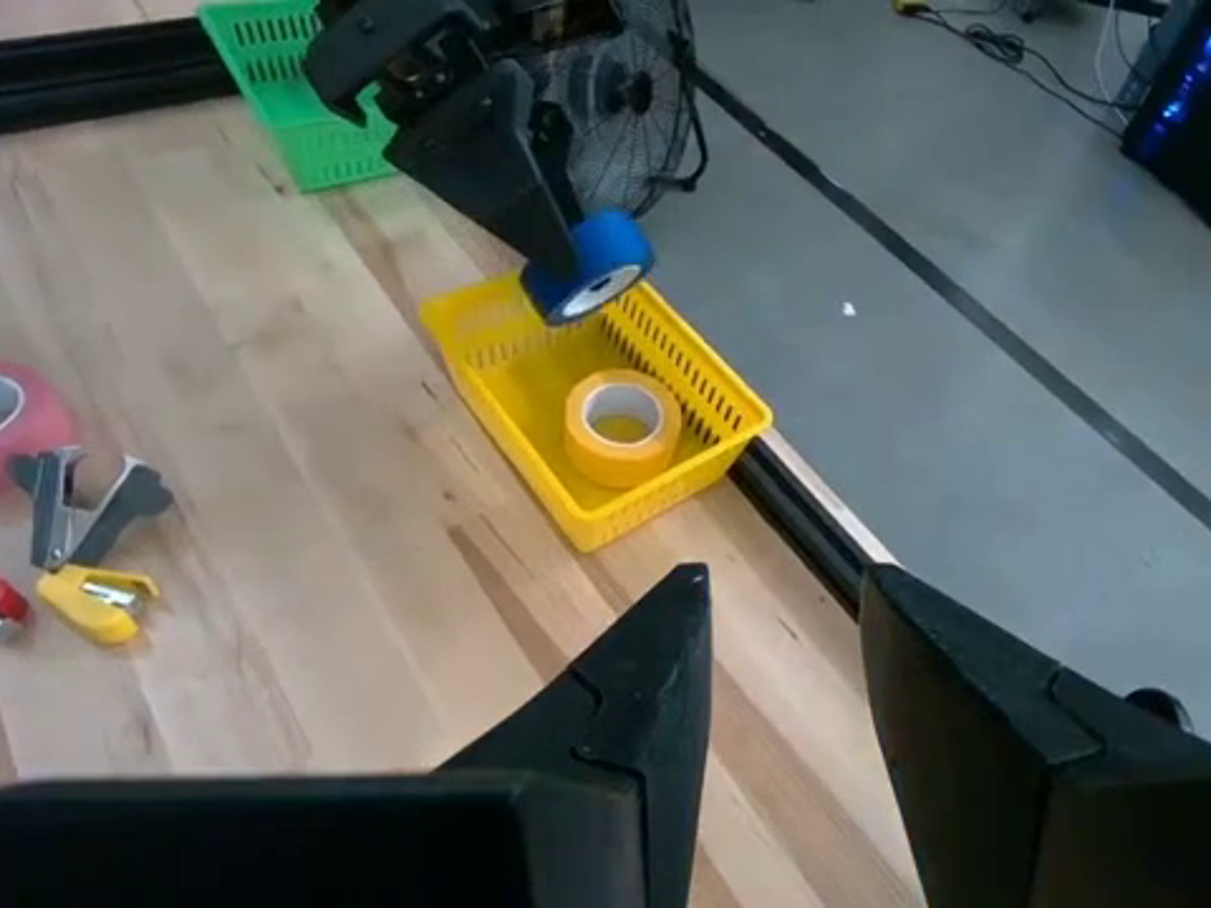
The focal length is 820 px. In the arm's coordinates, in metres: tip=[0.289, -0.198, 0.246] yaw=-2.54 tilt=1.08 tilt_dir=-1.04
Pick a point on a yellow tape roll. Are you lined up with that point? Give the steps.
Yellow tape roll: pixel (621, 412)
Where the gripper would land if it went straight down: below the picture
Error right in the picture ≈ -0.032 m
Error up in the picture ≈ 0.247 m
Picture right, in the arm's axes = (cos(yaw), sin(yaw)) = (cos(-2.54), sin(-2.54)) = (-0.824, -0.566)
Picture up, in the arm's axes = (-sin(yaw), cos(yaw)) = (0.566, -0.824)
Move = error right × picture right + error up × picture up = -0.032 × (-0.824, -0.566) + 0.247 × (0.566, -0.824) = (0.166, -0.185) m
Target = tip + move = (0.289, -0.198) + (0.166, -0.185) = (0.455, -0.383) m
Distance to move = √(0.166² + (-0.185)²) = 0.249 m
Lined up (within 0.02 m)? 0.249 ≥ 0.02, so no
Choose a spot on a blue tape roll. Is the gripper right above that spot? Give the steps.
Blue tape roll: pixel (611, 243)
Where the gripper would land if it went straight down: below the picture
Error right in the picture ≈ -0.041 m
Error up in the picture ≈ 0.225 m
Picture right, in the arm's axes = (cos(yaw), sin(yaw)) = (cos(-2.54), sin(-2.54)) = (-0.824, -0.566)
Picture up, in the arm's axes = (-sin(yaw), cos(yaw)) = (0.566, -0.824)
Move = error right × picture right + error up × picture up = -0.041 × (-0.824, -0.566) + 0.225 × (0.566, -0.824) = (0.161, -0.162) m
Target = tip + move = (0.289, -0.198) + (0.161, -0.162) = (0.450, -0.360) m
Distance to move = √(0.161² + (-0.162)²) = 0.228 m
Lined up (within 0.02 m)? 0.228 ≥ 0.02, so no
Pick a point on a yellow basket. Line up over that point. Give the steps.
Yellow basket: pixel (515, 361)
Where the gripper would land if it went straight down: below the picture
Error right in the picture ≈ -0.093 m
Error up in the picture ≈ 0.276 m
Picture right, in the arm's axes = (cos(yaw), sin(yaw)) = (cos(-2.54), sin(-2.54)) = (-0.824, -0.566)
Picture up, in the arm's axes = (-sin(yaw), cos(yaw)) = (0.566, -0.824)
Move = error right × picture right + error up × picture up = -0.093 × (-0.824, -0.566) + 0.276 × (0.566, -0.824) = (0.233, -0.175) m
Target = tip + move = (0.289, -0.198) + (0.233, -0.175) = (0.522, -0.373) m
Distance to move = √(0.233² + (-0.175)²) = 0.291 m
Lined up before moving (within 0.02 m)? 0.291 ≥ 0.02, so no
